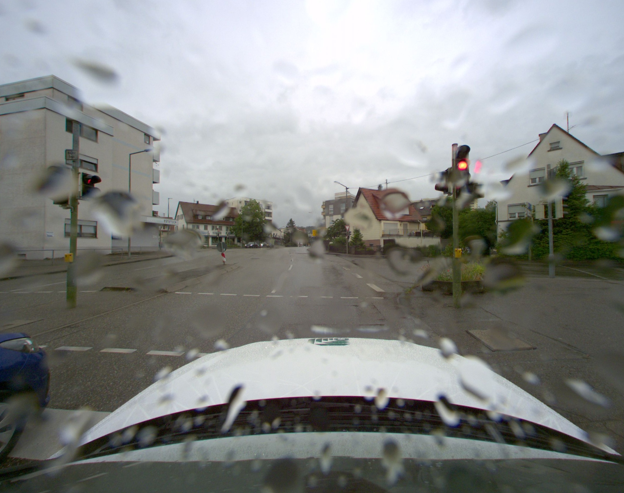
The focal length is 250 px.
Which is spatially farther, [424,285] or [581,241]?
[581,241]

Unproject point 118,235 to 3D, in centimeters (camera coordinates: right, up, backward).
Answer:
(-2072, 125, -2857)

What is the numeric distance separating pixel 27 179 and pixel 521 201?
4132 centimetres

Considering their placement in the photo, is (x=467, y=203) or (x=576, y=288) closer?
(x=576, y=288)

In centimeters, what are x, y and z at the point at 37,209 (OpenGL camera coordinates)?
(-2160, 293, -2125)

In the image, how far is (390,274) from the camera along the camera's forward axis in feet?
38.9

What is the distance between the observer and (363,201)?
116 feet

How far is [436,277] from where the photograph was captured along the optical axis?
6.95 m

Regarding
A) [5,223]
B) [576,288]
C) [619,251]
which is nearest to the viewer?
[576,288]

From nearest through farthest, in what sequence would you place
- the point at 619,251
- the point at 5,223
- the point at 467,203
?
1. the point at 619,251
2. the point at 5,223
3. the point at 467,203

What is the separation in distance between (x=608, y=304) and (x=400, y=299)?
159 inches

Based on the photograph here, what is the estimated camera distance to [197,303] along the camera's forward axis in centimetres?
665

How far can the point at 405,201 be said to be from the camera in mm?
35210

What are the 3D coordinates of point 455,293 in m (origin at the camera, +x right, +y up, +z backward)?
(3.67, -1.19, -6.28)

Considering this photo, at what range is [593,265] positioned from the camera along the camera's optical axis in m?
15.3

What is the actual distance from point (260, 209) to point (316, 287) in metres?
69.1

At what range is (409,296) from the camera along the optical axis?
6512 millimetres

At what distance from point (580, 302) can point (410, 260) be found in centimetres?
1520

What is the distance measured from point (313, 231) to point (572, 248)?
49273mm

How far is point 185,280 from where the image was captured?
925cm

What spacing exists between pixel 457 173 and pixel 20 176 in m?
31.6

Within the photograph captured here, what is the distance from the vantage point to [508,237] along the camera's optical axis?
20026 mm

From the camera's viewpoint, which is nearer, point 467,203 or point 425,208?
point 467,203
